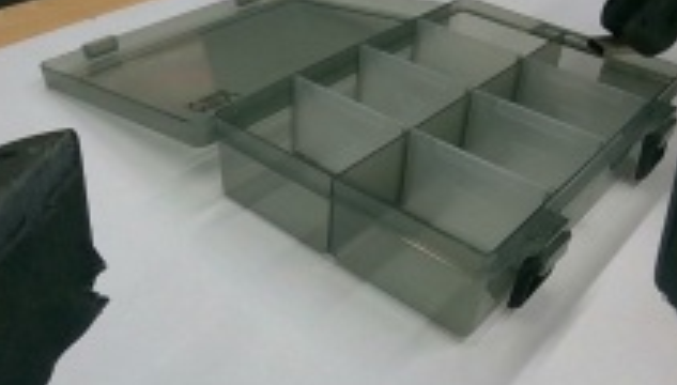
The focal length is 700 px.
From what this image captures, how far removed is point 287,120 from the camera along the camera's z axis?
1.065 feet

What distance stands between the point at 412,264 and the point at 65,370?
4.81 inches

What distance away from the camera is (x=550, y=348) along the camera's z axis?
0.249m

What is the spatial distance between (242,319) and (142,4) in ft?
0.971

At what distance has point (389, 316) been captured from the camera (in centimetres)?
25.6

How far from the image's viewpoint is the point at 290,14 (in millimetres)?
464

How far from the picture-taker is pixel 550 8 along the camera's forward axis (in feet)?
1.696

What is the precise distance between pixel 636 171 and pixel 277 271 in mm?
181

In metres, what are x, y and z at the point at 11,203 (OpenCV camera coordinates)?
(-0.037, 0.001, 0.079)

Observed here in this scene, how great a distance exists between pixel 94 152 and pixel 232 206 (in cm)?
7.9

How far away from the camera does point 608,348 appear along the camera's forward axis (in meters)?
0.251

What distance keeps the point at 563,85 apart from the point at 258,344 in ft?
0.640

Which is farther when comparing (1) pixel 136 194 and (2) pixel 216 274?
(1) pixel 136 194

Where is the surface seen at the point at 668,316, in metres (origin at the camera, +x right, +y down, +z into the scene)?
(0.126, 0.047, 0.266)

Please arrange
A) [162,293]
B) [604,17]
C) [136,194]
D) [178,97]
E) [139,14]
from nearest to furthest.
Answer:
[162,293]
[136,194]
[604,17]
[178,97]
[139,14]

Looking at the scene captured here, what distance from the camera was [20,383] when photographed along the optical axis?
8.0 centimetres

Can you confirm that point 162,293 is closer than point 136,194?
Yes

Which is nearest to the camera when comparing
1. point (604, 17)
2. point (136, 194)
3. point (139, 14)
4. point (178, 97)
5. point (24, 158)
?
point (24, 158)

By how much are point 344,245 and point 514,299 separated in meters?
0.066

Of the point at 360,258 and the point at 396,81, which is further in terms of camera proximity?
the point at 396,81

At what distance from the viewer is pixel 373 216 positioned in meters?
0.245

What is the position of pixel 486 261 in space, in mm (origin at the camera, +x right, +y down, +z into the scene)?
(47, 22, 221)

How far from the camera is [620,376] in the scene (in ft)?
0.788
